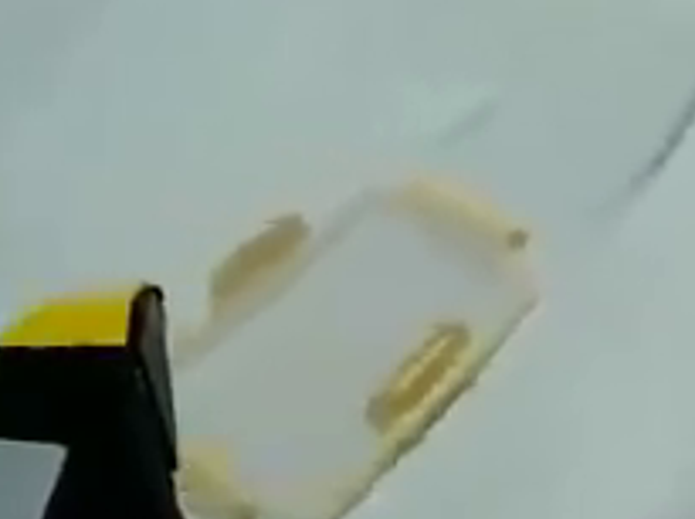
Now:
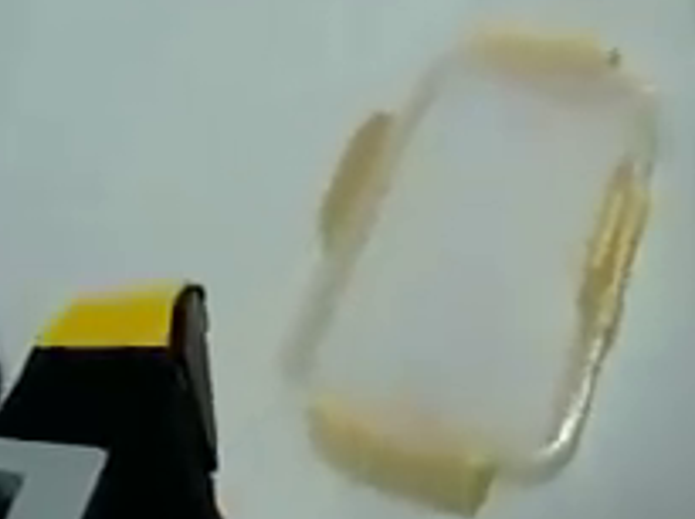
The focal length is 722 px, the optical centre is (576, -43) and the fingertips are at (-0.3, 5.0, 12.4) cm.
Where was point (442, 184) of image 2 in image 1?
[330, 291]
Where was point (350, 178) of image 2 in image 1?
[253, 259]
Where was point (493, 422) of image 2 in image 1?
[271, 481]
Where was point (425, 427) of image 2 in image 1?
[225, 460]
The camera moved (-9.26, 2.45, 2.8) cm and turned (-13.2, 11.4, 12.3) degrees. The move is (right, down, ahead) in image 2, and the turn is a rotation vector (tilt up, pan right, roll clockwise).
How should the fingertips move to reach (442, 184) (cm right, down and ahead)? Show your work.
Match in image 1: (330, 291)
Lens distortion: too large to triangulate
Estimated depth ~ 27.7 cm
Right of the camera ~ -5.4 cm
Down from the camera ~ 9.1 cm
From the fingertips = (right, down, depth) - fingertips = (-5.4, 9.1, 27.7) - (-0.3, 5.0, 12.4) = (-5.1, 4.1, 15.3) cm
Between the fingers? no
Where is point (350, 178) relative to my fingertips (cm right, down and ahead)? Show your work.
Match in image 1: (253, 259)
Lens distortion: too large to triangulate
Estimated depth ~ 24.9 cm
Right of the camera ~ -8.4 cm
Down from the camera ~ 8.2 cm
From the fingertips = (right, down, depth) - fingertips = (-8.4, 8.2, 24.9) - (-0.3, 5.0, 12.4) = (-8.1, 3.2, 12.5) cm
Between the fingers? no
